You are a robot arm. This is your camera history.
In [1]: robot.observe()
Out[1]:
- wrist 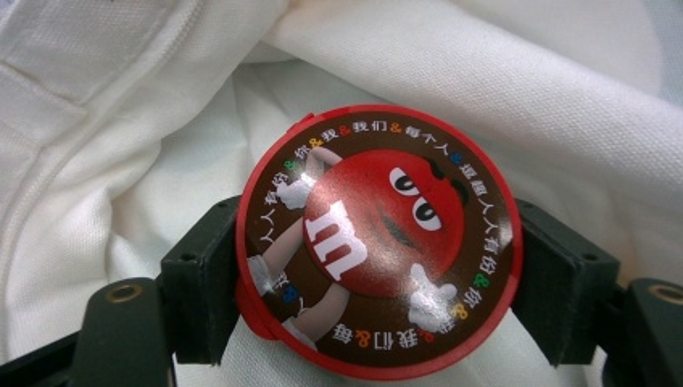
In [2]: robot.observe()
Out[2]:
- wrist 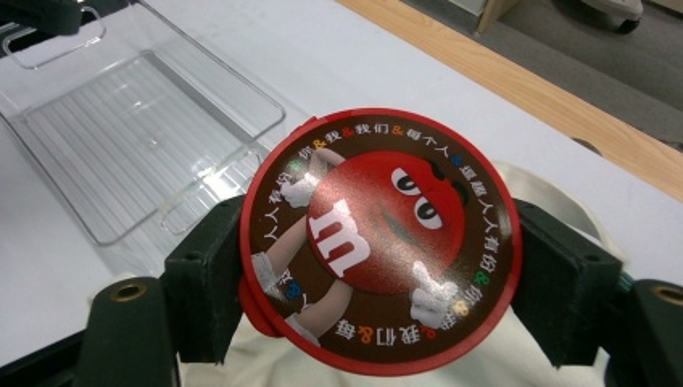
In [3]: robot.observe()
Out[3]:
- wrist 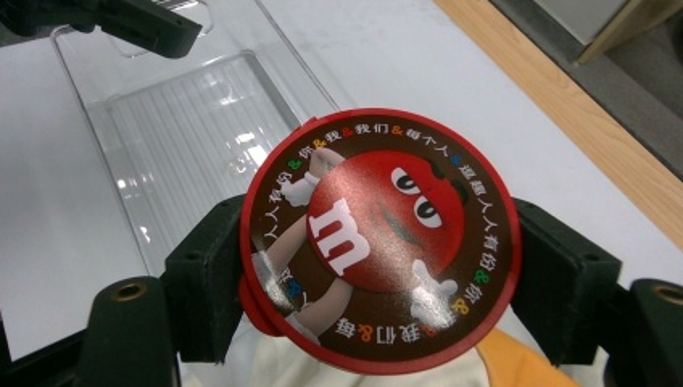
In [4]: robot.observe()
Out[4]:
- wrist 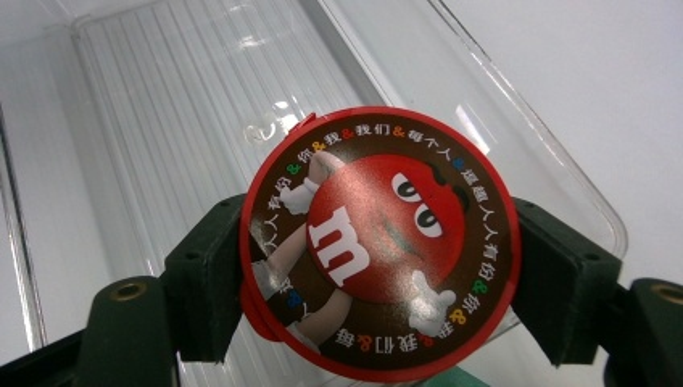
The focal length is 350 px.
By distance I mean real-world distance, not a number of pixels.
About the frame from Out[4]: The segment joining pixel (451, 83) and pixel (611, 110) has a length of 4 in.
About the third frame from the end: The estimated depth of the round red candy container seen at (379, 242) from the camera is 3 in.
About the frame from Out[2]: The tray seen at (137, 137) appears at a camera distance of 14 in.
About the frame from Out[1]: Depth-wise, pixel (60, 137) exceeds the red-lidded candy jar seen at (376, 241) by 2 in.
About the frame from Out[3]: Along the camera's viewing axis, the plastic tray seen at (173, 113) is 13 in out.
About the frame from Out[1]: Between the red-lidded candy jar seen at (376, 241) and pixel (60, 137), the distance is 5 in.
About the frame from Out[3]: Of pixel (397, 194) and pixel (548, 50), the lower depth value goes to pixel (397, 194).
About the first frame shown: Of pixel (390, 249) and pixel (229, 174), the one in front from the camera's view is pixel (390, 249).
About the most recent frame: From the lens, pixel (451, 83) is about 8 in away.
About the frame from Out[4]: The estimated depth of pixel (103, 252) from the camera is 7 in.
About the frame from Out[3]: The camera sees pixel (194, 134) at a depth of 13 in.
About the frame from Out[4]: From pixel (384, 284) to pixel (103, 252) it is 6 in.
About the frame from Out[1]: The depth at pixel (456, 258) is 3 in.
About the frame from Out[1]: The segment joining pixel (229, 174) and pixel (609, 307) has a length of 5 in.
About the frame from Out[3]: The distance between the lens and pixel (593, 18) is 47 in.
